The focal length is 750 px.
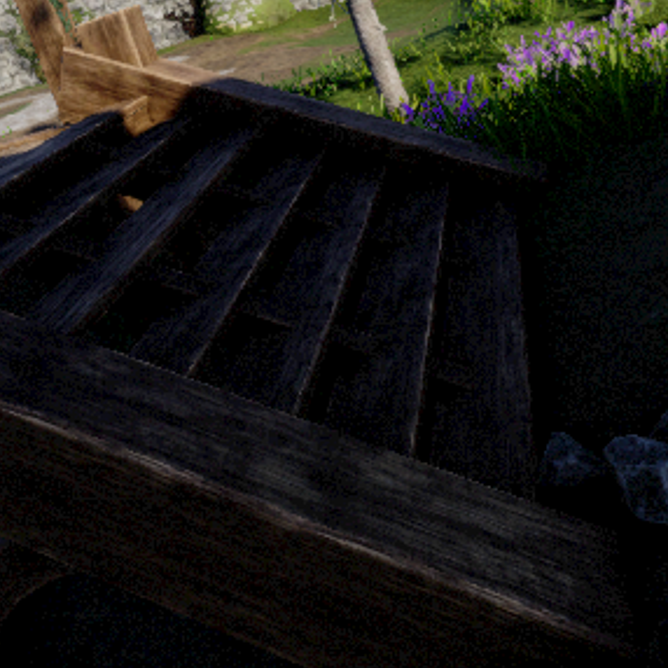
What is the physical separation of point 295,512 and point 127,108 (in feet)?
10.5

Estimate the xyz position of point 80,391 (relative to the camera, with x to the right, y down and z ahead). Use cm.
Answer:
(-72, 16, 210)

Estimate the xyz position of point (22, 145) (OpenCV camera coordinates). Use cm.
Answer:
(-221, -131, 490)

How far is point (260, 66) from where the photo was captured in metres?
20.1

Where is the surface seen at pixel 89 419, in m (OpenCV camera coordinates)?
(-0.67, 0.23, 2.02)

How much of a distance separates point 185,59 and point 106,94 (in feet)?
66.4

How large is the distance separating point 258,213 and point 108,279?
1.16 metres

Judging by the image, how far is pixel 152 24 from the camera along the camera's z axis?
90.6 ft

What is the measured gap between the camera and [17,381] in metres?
2.05

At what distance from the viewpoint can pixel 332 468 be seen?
7.02 feet

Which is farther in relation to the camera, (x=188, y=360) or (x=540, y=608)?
(x=188, y=360)

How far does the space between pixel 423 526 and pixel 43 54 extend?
5.55m

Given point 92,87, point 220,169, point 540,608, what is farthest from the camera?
point 92,87

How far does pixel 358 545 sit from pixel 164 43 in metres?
29.5

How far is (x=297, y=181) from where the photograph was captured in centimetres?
409

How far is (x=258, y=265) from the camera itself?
3.24 m

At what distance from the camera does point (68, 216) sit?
3.13 metres

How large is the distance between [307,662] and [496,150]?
11.1 ft

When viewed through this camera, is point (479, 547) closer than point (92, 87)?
Yes

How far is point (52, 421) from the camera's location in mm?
1983

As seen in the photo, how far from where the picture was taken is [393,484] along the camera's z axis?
84.9 inches

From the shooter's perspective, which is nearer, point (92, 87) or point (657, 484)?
point (657, 484)

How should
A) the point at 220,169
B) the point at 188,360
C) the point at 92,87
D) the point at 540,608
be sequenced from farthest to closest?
the point at 92,87 > the point at 220,169 > the point at 188,360 > the point at 540,608
